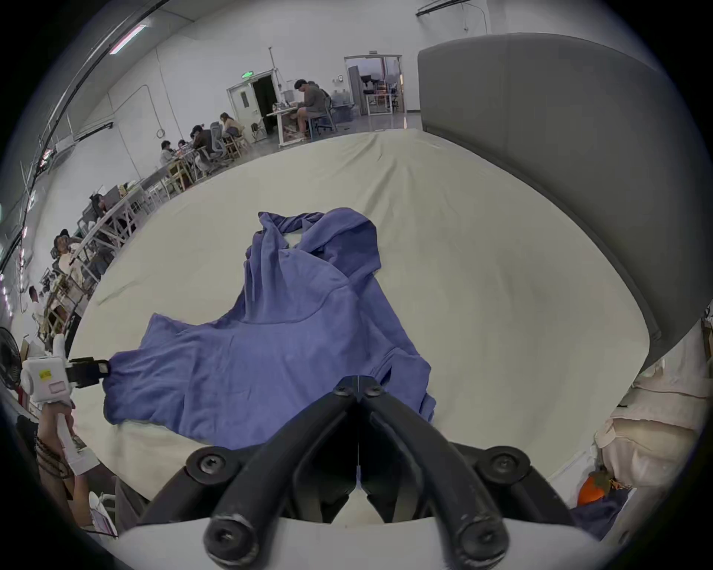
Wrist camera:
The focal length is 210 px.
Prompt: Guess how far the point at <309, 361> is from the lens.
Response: 205 millimetres

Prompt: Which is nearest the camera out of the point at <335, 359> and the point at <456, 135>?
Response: the point at <335, 359>

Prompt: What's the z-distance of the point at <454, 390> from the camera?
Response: 189 millimetres

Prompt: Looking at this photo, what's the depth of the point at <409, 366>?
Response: 173 millimetres

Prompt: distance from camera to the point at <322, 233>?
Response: 312 millimetres

